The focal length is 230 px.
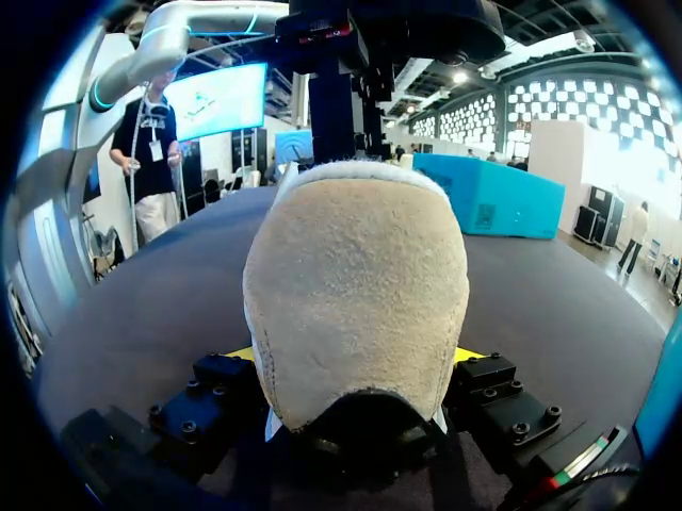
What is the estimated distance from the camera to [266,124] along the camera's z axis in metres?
4.364

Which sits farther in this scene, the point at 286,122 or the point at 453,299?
the point at 286,122

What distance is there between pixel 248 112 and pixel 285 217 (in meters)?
2.060

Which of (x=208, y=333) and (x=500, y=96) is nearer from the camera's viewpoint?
(x=208, y=333)

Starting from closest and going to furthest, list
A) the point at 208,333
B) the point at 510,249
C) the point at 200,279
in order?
the point at 208,333 < the point at 200,279 < the point at 510,249

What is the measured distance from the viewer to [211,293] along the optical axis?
0.198m

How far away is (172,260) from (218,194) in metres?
3.412

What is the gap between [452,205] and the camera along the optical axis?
41.8cm

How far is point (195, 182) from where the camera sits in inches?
88.15

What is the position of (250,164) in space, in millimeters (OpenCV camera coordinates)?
(-2214, -2054, 4048)

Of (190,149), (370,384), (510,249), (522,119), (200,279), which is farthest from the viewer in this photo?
(522,119)

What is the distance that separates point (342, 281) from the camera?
0.188 feet

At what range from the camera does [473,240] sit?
35.4 cm

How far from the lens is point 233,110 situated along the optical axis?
1.366 m

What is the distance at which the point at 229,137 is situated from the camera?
137.37 inches

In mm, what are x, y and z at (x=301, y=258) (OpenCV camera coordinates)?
(-15, -1, 59)

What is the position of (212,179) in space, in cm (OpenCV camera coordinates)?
(-225.7, -129.9, 284.1)

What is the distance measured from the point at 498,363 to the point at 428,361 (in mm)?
36

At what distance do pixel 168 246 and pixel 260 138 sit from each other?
503.0 cm

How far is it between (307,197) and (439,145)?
6858 mm

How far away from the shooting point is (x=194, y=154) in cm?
207.7

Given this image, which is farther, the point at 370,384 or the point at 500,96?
the point at 500,96

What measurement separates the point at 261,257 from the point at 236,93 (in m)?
2.135
